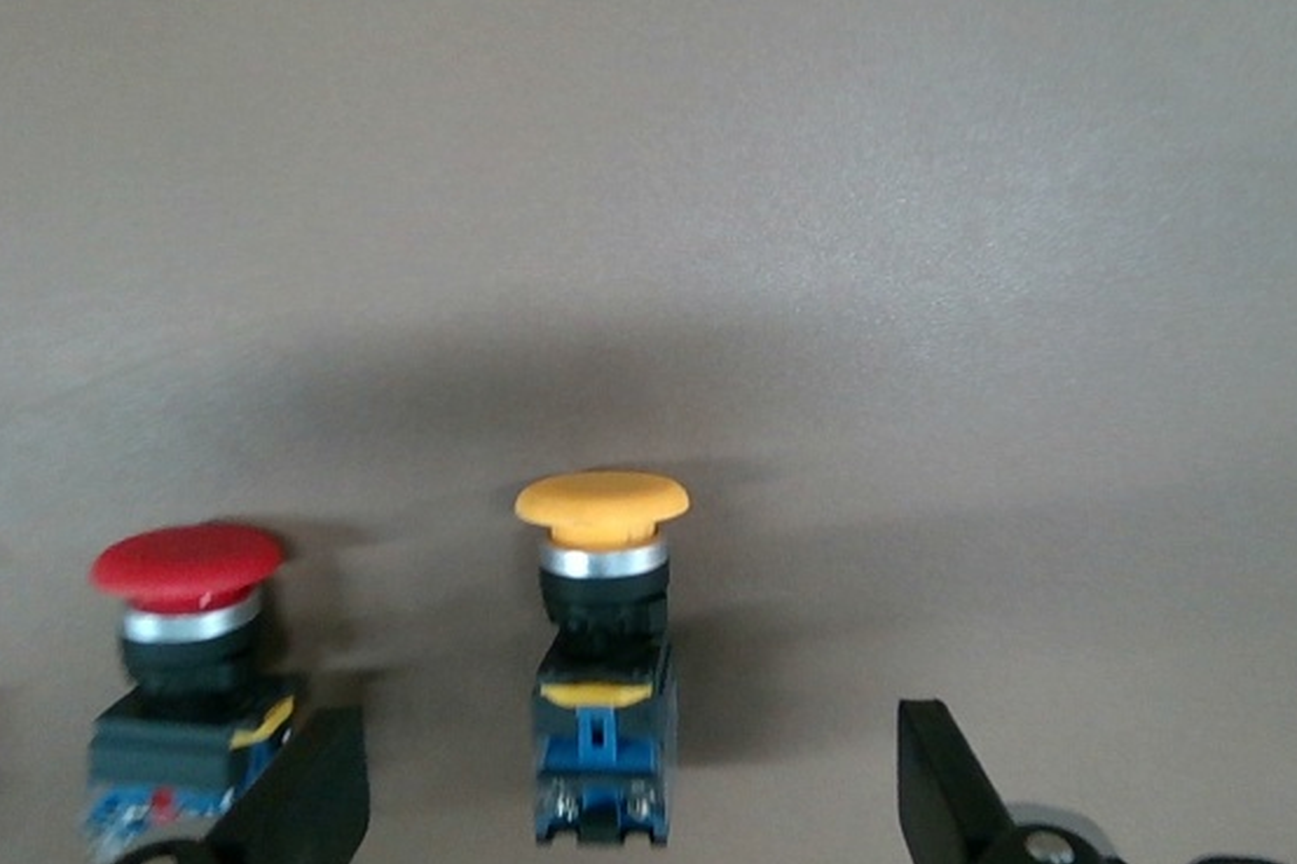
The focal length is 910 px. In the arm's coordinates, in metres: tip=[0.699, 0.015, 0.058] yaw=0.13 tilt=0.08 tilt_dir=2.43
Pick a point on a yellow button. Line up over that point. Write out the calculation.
Yellow button: at (605, 645)
Where the gripper would land: (650, 649)
Offset right in the image ~ -0.010 m
Offset up in the image ~ 0.000 m
Image right, in the arm's axes = (cos(yaw), sin(yaw)) = (cos(0.13), sin(0.13)) = (0.992, 0.130)
Image up, in the arm's axes = (-sin(yaw), cos(yaw)) = (-0.130, 0.992)
Move = offset right * image right + offset up * image up = -0.010 * (0.992, 0.130) + 0.000 * (-0.130, 0.992) = (-0.010, -0.001) m
New position = tip + move = (0.699, 0.015) + (-0.010, -0.001) = (0.689, 0.014) m
Distance to move = sqrt((-0.010)**2 + (-0.001)**2) = 0.010 m
Lined up to begin with (within 0.02 m)? 0.010 < 0.02, so yes
